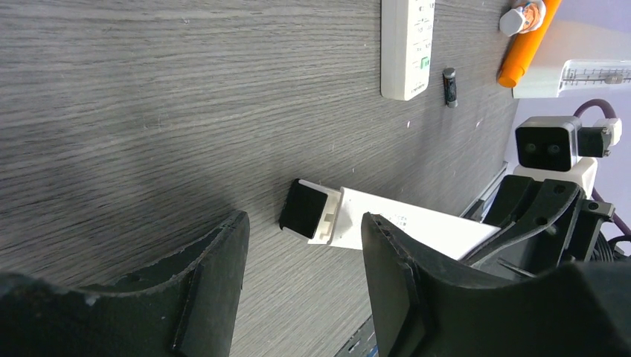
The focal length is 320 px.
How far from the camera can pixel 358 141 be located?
0.700 feet

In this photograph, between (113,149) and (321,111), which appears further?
(321,111)

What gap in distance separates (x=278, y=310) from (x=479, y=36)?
344mm

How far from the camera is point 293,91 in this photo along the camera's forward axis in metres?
0.156

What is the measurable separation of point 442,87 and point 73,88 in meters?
0.292

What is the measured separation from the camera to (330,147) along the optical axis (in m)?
0.192

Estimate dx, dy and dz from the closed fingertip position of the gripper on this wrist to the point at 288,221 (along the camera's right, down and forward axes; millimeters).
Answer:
(-11, 4, 21)

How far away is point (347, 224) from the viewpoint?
0.165 m

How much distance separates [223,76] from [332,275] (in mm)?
166

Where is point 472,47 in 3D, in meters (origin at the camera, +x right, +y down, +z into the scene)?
(0.167, -0.140, 0.338)

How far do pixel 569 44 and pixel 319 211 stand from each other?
55.9cm

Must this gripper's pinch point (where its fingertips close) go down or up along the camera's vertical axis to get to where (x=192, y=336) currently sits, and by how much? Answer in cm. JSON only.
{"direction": "down", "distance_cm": 1.8}

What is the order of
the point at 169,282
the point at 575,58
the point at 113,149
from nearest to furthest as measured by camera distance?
the point at 169,282, the point at 113,149, the point at 575,58

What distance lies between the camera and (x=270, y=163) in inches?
6.18

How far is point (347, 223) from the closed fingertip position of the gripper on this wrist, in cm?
2.5

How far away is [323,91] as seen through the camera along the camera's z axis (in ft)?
0.565

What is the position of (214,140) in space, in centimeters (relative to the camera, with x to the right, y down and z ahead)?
(-4.1, -1.6, 13.0)

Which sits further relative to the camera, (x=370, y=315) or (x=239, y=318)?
(x=370, y=315)

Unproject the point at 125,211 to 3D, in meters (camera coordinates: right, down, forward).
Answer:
(-0.065, 0.011, 0.110)

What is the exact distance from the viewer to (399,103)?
243 mm

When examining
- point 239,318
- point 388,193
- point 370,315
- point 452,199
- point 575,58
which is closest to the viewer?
point 239,318

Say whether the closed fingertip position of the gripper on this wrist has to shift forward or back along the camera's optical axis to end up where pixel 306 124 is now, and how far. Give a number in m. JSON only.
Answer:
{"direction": "forward", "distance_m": 0.020}

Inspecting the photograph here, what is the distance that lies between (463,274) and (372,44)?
0.159 meters

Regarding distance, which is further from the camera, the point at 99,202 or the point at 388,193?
the point at 388,193

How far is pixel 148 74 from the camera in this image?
0.339 ft

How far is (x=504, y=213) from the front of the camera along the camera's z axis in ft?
0.820
